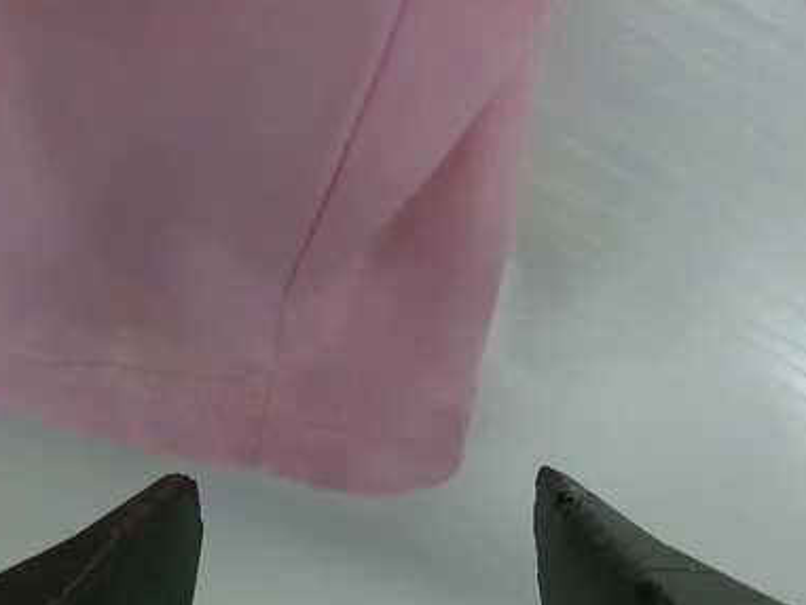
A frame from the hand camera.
<question>5 cm forward along the gripper axis — would that still leave it short of the pink fabric @ 147,159? Return a boolean.</question>
<answer>false</answer>
<question>Identify whether the pink fabric @ 147,159 is left or right of the gripper in the image.</question>
<answer>Looks like left.</answer>
